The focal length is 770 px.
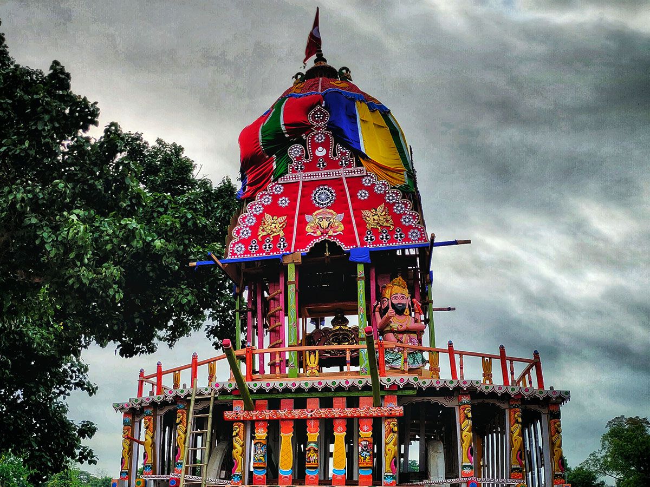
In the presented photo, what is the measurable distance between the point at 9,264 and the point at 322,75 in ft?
31.9

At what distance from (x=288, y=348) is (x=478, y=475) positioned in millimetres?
4816

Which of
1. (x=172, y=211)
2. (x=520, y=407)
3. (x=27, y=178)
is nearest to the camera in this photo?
(x=520, y=407)

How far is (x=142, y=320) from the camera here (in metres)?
20.4

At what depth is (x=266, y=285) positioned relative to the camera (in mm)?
19516

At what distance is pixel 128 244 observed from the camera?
60.3 feet

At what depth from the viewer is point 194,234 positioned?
22234 mm

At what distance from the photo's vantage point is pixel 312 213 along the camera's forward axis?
18312mm

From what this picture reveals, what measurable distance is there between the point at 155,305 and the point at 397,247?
7324 mm

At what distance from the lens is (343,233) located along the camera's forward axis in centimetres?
1789

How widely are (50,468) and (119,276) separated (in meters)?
6.95

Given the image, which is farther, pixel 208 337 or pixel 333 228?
pixel 208 337

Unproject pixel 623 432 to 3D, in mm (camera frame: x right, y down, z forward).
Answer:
(12947, 8181, 33500)

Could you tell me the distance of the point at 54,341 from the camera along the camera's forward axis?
71.8 feet

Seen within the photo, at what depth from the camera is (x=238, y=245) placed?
18297 mm

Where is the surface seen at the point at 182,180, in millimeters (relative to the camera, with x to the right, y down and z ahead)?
(-4619, -2042, 25016)

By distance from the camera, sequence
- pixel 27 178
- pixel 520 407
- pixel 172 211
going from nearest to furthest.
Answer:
pixel 520 407, pixel 27 178, pixel 172 211

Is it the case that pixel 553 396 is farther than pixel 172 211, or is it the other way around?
pixel 172 211

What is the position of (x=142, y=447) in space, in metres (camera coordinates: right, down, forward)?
(-3.81, 4.26, 16.09)

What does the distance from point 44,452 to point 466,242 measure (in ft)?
42.7

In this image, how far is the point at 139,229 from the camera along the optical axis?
18109mm

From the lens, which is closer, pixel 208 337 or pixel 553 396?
pixel 553 396

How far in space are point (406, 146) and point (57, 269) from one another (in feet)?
30.2
